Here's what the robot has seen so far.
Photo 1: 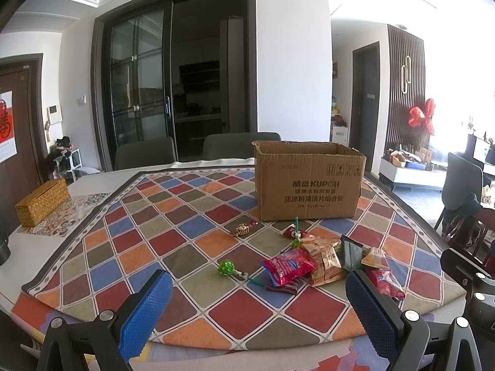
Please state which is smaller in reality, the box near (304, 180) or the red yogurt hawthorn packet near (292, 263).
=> the red yogurt hawthorn packet
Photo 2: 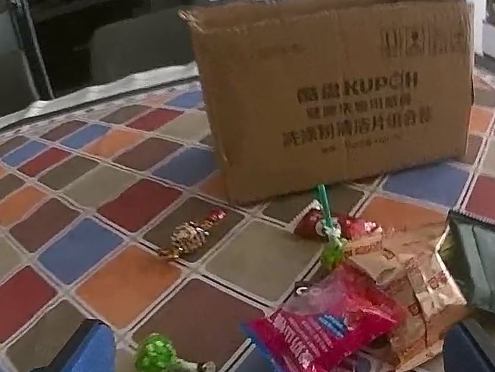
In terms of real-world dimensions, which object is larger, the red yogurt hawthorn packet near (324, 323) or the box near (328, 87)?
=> the box
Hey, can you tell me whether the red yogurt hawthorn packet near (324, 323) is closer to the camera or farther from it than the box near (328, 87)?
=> closer
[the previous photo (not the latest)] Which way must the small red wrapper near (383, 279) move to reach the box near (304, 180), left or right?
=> left
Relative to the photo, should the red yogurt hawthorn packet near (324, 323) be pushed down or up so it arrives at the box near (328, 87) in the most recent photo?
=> up
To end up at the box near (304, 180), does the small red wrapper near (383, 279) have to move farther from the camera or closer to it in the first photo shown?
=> farther
